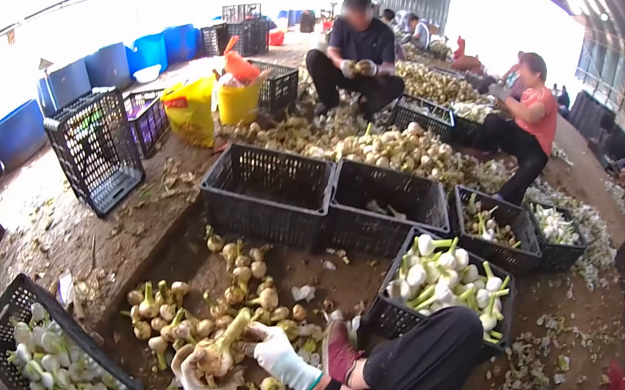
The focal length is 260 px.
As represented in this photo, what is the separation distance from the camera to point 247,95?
1.34m

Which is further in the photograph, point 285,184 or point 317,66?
point 317,66

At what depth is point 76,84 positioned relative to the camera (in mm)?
1355

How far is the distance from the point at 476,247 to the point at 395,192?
1.398 ft

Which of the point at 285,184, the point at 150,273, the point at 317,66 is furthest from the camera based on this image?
the point at 317,66

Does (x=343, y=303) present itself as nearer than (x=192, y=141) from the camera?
Yes

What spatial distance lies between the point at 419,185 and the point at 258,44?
9.335 feet

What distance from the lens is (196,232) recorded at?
3.175 ft

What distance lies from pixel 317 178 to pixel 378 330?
0.63m

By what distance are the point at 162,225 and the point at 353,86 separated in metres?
1.53

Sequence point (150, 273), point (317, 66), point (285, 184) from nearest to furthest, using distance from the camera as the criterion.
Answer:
point (150, 273), point (285, 184), point (317, 66)

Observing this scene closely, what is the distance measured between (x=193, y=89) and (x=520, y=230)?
1674 mm

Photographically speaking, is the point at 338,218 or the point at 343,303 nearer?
the point at 343,303

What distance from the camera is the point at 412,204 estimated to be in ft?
3.69

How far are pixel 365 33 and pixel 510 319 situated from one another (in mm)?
1769

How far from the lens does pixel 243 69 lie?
1252mm

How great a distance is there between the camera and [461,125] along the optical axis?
1761 mm

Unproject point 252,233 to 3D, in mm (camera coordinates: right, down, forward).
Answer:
(-219, 143, 948)

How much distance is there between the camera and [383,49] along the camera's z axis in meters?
1.57

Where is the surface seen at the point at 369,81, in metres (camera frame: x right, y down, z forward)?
(0.392, -0.770, 1.640)

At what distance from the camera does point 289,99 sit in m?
1.58

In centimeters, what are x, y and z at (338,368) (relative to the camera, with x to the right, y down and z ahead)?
(7.5, 45.4, 58.2)

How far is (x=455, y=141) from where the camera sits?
5.787 feet
